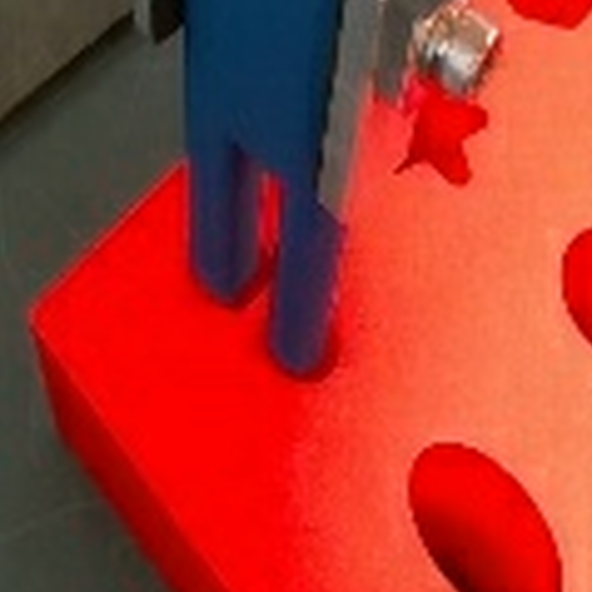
Operator: Estimate how far from the lens the red board at (x=564, y=494) is.
a) 14 inches
b) 7 inches
Robot: b
Operator: Estimate how far from the lens the spot at pixel (x=365, y=87) is.
a) 3 inches
b) 5 inches
c) 2 inches
d) 7 inches
Robot: b
Operator: Estimate how far from the lens the spot at pixel (x=271, y=509) is.
a) 15 inches
b) 7 inches
Robot: b
Operator: Estimate how far from the lens the spot at pixel (x=395, y=494) is.
a) 7 inches
b) 10 inches
Robot: a
Operator: Estimate how far from the lens the spot at pixel (x=236, y=420) is.
a) 4 inches
b) 13 inches
c) 2 inches
d) 7 inches
Robot: d
Operator: Estimate how far from the lens the spot at pixel (x=226, y=72) is.
a) 4 inches
b) 6 inches
Robot: b
